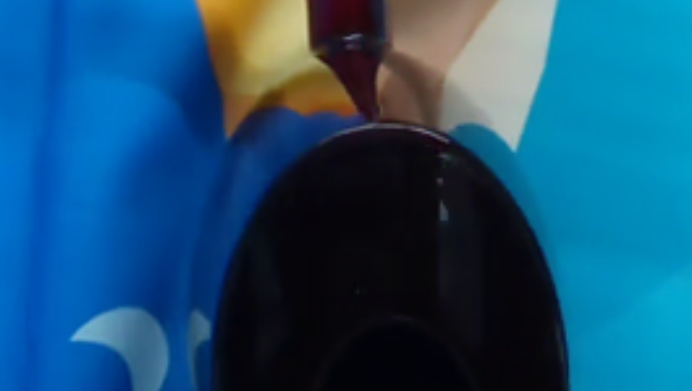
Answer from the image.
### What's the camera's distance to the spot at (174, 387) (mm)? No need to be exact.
376

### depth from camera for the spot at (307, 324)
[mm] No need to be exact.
216

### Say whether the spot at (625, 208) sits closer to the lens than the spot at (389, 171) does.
No

